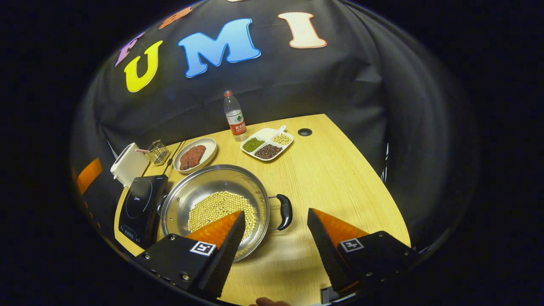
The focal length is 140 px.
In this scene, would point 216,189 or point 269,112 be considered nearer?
point 216,189

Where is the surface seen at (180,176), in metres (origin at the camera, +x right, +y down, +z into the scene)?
(-0.353, 0.086, 0.432)

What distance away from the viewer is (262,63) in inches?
16.98

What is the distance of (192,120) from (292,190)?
0.61 metres

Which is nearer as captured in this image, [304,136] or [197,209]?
[197,209]

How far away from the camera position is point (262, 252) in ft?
0.67

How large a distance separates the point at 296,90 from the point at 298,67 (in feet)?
0.40

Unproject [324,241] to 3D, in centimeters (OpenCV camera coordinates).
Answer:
(4.2, 7.7, 8.3)

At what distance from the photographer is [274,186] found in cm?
33.5

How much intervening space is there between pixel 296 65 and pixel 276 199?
22.15 inches

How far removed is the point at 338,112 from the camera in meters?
0.56

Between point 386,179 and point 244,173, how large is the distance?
27.75 inches

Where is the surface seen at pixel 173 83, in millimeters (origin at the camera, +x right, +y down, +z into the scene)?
(-473, -396, 421)

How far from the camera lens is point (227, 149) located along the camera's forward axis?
510mm

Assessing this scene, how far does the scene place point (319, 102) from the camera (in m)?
0.55

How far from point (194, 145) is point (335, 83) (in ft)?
2.35

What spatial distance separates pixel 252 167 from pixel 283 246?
0.27 meters

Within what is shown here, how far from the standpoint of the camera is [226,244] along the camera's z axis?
0.252 feet

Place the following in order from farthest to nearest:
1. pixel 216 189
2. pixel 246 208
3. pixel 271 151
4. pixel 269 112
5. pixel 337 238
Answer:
pixel 269 112 → pixel 271 151 → pixel 216 189 → pixel 246 208 → pixel 337 238

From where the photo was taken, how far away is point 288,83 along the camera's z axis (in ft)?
1.62

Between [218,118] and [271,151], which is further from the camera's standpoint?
[218,118]

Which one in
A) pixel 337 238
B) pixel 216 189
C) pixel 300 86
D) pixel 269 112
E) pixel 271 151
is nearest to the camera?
pixel 337 238

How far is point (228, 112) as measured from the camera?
45.4 centimetres
